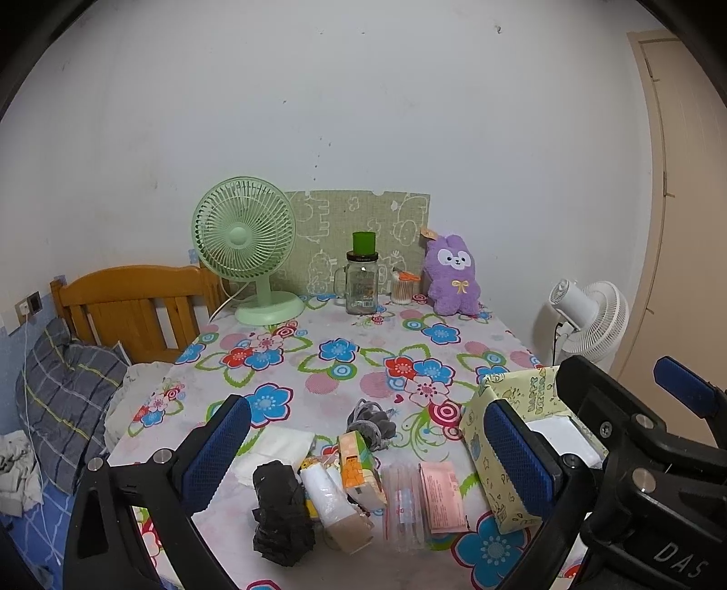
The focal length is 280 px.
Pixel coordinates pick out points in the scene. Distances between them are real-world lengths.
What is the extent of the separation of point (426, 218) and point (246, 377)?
0.589m

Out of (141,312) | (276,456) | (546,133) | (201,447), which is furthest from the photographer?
(141,312)

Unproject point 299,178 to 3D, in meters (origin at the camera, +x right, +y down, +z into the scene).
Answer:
(-0.173, -0.359, 0.644)

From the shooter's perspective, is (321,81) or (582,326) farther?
(582,326)

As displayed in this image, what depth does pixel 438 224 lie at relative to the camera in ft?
2.367

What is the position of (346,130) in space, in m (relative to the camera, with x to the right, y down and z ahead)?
(-0.052, -0.476, 0.598)

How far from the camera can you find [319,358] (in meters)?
0.491

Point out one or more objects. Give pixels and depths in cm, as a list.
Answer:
- table (346, 354): 50.6 cm
- box (488, 467): 23.8 cm
- black wad (282, 513): 18.4 cm

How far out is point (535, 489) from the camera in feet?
0.199

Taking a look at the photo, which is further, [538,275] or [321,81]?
[538,275]

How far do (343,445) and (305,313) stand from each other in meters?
0.445

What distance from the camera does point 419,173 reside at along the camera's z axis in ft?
2.162

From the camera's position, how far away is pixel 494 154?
63.4 cm

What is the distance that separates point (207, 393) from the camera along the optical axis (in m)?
0.384

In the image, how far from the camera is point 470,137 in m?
0.613

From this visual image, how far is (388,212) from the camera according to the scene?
27.63 inches

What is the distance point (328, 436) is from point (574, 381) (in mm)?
307

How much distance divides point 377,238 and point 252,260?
0.350 metres
